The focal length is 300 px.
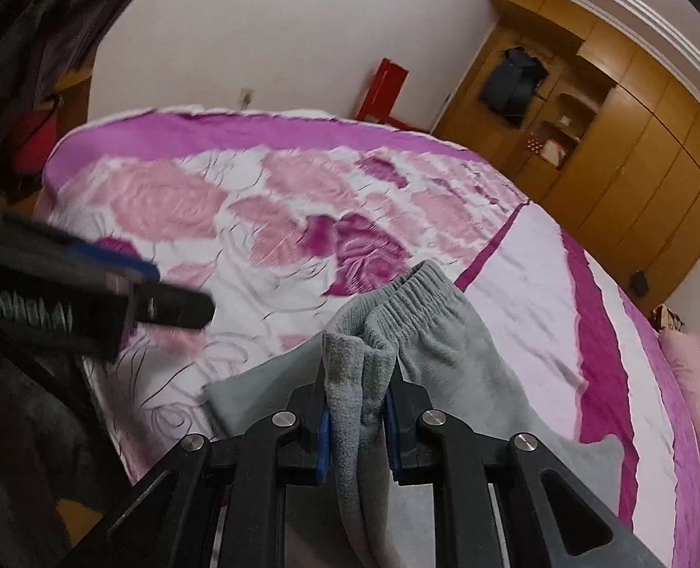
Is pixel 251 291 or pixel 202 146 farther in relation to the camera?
pixel 202 146

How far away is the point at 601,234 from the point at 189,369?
3.157m

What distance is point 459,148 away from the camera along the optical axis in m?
1.307

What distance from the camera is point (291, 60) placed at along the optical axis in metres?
1.341

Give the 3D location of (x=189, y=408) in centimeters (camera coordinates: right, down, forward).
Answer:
(-8.6, 6.6, 13.3)

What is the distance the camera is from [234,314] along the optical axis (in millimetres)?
190

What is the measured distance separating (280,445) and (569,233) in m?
3.095

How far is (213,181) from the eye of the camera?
274mm

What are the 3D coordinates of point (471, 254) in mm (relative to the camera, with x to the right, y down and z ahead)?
(178, -43, 415)

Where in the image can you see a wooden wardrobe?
[643, 152]

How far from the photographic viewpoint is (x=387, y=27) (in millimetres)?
1550

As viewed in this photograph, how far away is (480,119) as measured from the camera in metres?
2.907

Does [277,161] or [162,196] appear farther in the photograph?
[277,161]

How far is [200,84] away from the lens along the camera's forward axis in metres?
1.090

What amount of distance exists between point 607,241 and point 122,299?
3205 mm

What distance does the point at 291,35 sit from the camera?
1204 mm

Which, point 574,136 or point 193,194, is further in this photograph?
point 574,136

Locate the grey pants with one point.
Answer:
[437, 347]

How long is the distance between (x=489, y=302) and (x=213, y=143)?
0.399m
